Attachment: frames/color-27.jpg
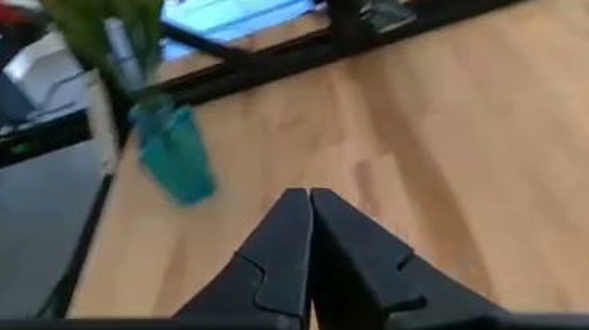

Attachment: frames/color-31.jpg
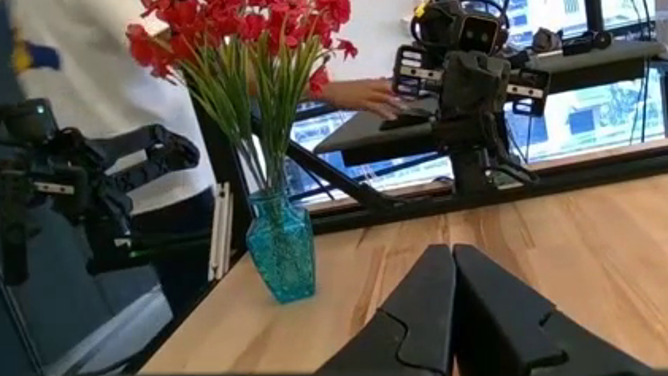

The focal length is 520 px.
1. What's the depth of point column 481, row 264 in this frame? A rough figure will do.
About 4 in.
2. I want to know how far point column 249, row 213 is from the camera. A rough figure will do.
32 in.
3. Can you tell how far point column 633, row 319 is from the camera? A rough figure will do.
Depth: 15 in.
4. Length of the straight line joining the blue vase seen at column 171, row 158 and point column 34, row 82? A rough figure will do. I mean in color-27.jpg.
Around 125 in.
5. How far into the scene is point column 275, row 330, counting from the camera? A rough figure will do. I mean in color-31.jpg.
Roughly 22 in.
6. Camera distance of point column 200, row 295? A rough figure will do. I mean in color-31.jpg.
27 in from the camera.
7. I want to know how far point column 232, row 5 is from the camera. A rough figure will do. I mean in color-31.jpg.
I'd estimate 20 in.
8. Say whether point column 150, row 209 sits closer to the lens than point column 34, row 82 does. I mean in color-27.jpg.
yes
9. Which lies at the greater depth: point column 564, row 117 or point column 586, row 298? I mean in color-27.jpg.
I think point column 564, row 117.
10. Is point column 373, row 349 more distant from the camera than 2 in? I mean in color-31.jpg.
yes
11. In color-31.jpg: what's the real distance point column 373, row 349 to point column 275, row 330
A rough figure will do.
That's roughly 20 in.
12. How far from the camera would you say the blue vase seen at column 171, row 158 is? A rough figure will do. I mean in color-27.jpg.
21 in.
